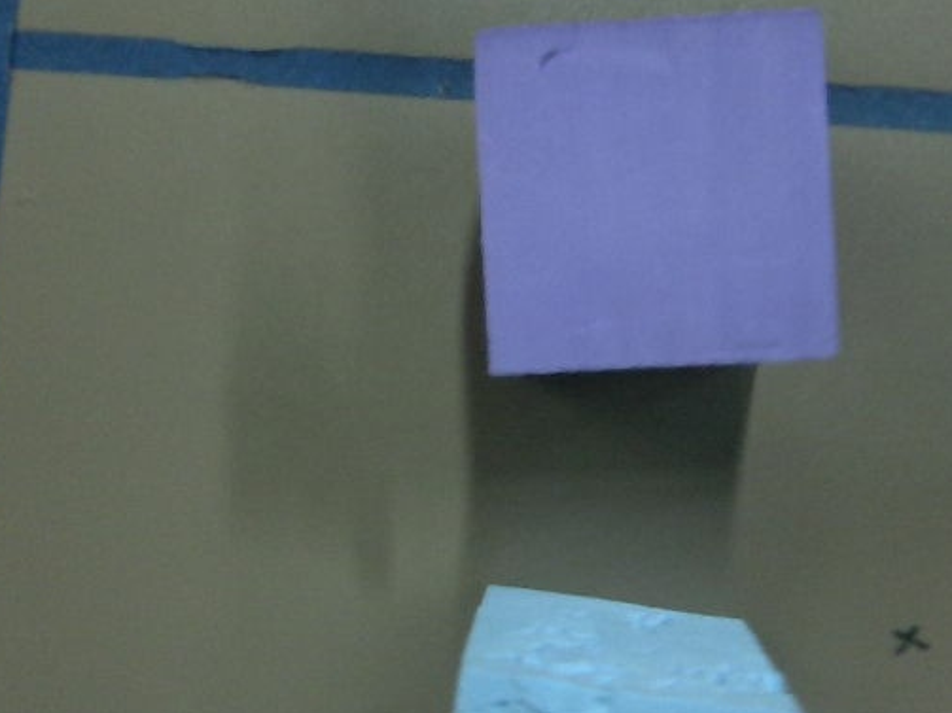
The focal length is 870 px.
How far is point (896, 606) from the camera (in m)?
0.21
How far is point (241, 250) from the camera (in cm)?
21.4
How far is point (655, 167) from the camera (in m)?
0.15
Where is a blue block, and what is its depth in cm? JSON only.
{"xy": [581, 691], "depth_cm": 14.1}
